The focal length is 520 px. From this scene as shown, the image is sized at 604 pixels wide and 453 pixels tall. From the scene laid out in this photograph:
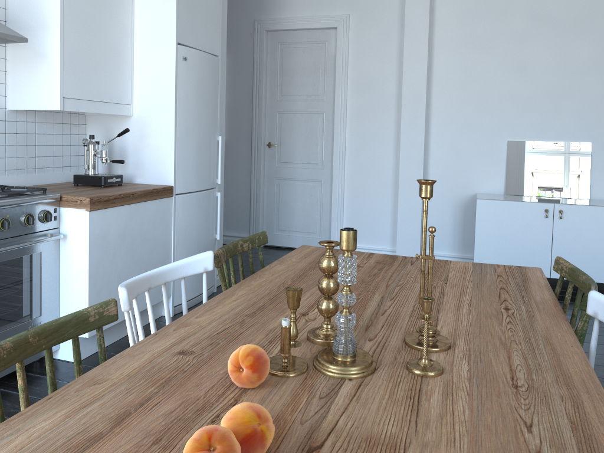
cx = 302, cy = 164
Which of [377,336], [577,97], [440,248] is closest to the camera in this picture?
[377,336]

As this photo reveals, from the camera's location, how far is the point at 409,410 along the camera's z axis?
97cm

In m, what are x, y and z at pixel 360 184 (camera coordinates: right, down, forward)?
(0.60, 0.21, 5.31)

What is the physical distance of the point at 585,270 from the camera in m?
4.18

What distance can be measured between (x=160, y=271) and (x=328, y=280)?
1.83 feet

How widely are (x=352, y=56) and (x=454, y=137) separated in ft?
4.28

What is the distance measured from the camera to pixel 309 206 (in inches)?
219

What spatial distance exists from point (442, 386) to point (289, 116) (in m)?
4.64

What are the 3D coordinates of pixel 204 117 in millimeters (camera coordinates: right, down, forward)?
(-697, -335, 3707)

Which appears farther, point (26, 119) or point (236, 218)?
point (236, 218)

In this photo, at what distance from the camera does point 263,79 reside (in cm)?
558

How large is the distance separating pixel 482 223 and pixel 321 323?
11.3 ft

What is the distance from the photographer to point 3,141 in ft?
9.78

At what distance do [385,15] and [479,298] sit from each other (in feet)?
13.1

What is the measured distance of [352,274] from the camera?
3.72 ft

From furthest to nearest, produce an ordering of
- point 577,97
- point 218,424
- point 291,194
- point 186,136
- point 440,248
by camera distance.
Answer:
point 291,194, point 440,248, point 577,97, point 186,136, point 218,424

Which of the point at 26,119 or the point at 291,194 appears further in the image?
the point at 291,194

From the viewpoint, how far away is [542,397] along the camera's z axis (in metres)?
1.03

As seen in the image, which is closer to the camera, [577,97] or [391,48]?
[577,97]

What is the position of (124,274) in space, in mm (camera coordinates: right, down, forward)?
(-1016, 628, 2968)

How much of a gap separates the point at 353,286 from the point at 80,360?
36.1 inches

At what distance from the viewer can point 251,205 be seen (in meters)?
5.68

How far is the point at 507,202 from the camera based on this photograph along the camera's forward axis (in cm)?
435
